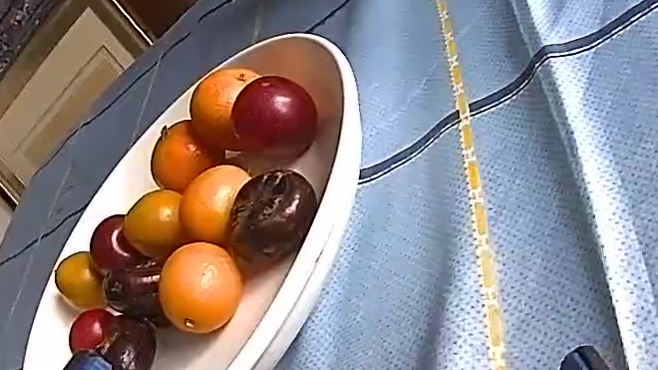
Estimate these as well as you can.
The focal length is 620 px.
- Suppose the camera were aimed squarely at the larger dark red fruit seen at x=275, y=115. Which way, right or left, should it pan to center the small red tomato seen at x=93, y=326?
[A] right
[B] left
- [B] left
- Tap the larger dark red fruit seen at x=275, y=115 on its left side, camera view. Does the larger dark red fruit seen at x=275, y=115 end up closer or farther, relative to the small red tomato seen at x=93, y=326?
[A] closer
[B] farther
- [B] farther
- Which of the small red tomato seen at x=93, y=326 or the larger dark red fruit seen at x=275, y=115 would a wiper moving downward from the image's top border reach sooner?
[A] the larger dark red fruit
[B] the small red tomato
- [A] the larger dark red fruit
